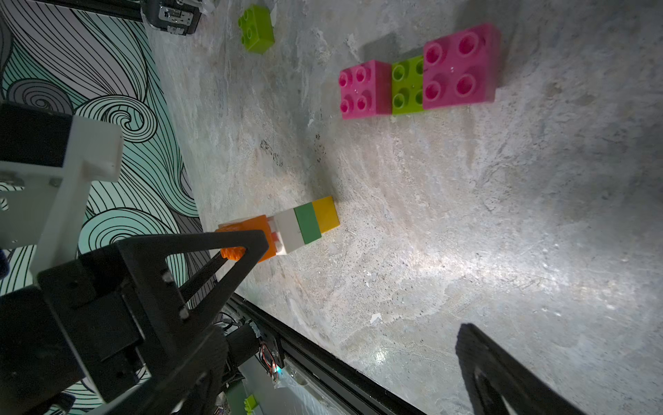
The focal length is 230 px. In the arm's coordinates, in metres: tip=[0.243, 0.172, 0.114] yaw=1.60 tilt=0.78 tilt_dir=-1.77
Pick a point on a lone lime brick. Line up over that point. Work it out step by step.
Lone lime brick: pixel (256, 28)
Spot straight below the gripper: (446, 243)
Offset right in the image ≈ -0.207 m
Offset up in the image ≈ 0.168 m
Image right, in the arm's axes = (cos(yaw), sin(yaw)) = (cos(1.60), sin(1.60)) = (-0.029, 1.000)
Image up, in the arm's axes = (-sin(yaw), cos(yaw)) = (-1.000, -0.029)
Move = offset right · image right + offset up · image up = -0.207 · (-0.029, 1.000) + 0.168 · (-1.000, -0.029) = (-0.162, -0.212) m
Goal = tip + move = (0.243, 0.172) + (-0.162, -0.212) = (0.081, -0.040) m
Distance to move = √((-0.162)² + (-0.212)²) = 0.267 m
Lined up to begin with (within 0.02 m)? 0.267 ≥ 0.02, so no
